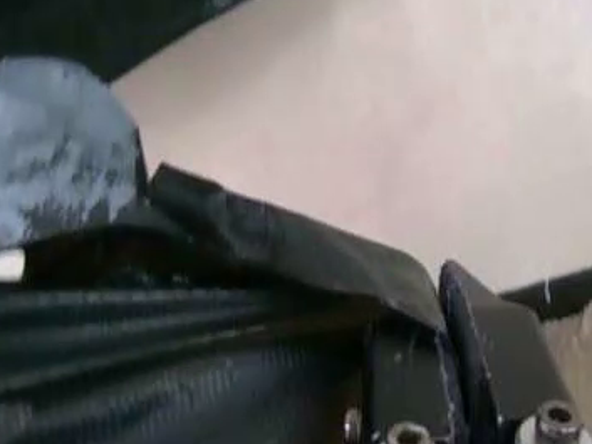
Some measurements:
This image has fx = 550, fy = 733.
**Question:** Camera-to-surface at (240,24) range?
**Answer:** 39.7 cm.

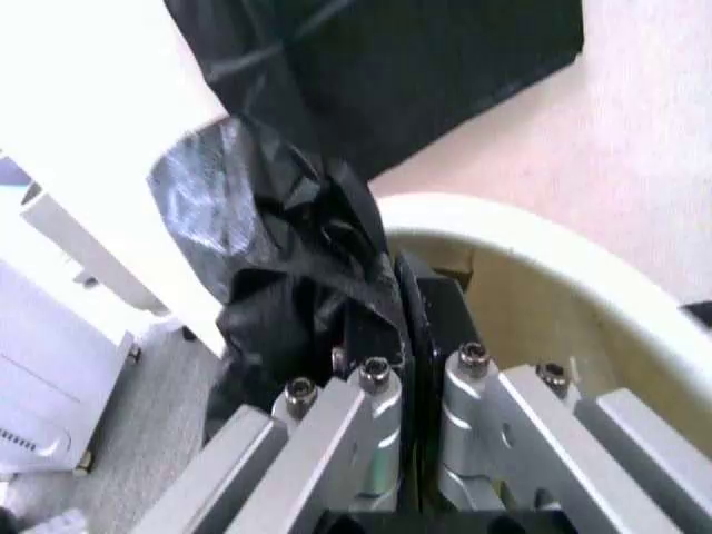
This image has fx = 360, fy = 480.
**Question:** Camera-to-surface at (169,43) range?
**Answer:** 37.8 cm.

